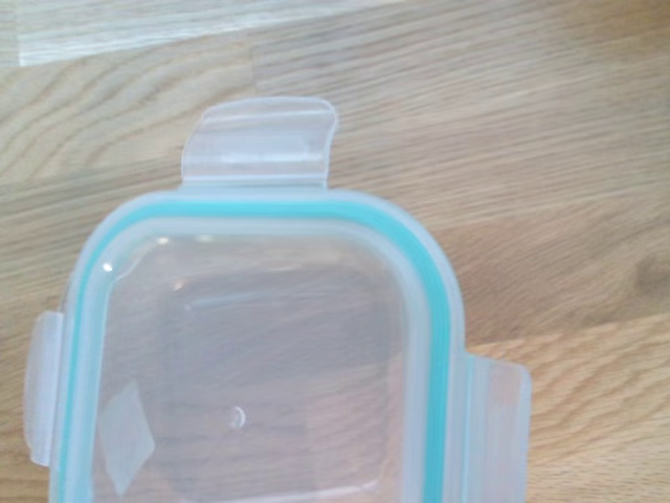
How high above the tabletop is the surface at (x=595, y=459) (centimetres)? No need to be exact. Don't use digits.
zero centimetres
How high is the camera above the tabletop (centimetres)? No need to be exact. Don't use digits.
twenty-seven centimetres
